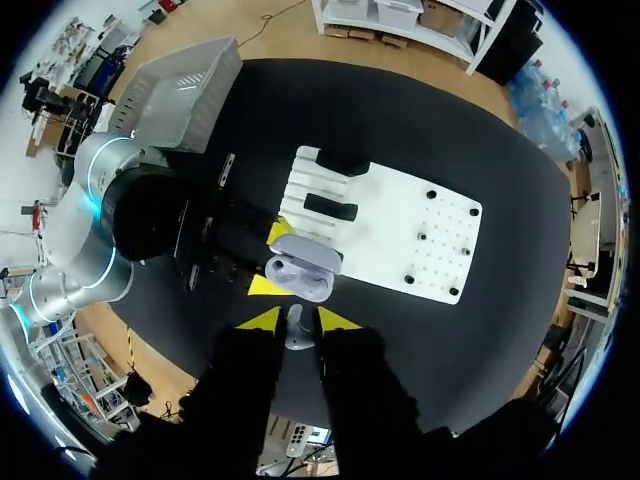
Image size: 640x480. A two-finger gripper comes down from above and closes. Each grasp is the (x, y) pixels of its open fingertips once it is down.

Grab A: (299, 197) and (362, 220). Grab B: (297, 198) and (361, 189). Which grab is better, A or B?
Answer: A

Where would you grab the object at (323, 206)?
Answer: [[326, 224], [335, 193]]

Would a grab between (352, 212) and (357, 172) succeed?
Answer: No

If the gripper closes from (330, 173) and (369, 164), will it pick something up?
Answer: No

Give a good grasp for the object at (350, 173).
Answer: [[337, 183], [346, 152]]

